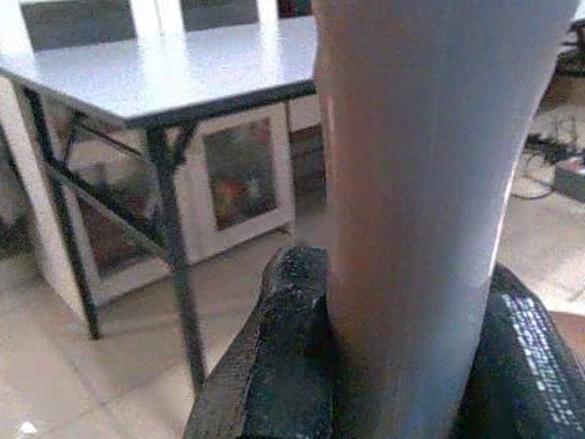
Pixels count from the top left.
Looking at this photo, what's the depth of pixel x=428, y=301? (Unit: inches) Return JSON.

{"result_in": 2.3}

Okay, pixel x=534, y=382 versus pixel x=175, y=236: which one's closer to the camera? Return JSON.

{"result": "pixel x=534, y=382"}

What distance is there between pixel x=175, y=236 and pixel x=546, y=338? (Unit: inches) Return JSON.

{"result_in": 28.7}

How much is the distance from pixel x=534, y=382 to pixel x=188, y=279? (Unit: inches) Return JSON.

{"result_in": 30.1}

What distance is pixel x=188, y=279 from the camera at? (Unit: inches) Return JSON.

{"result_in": 31.6}

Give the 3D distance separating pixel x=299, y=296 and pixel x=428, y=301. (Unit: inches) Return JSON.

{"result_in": 0.8}

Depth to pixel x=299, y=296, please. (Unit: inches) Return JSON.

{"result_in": 2.9}

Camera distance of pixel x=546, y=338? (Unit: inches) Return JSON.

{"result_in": 2.6}

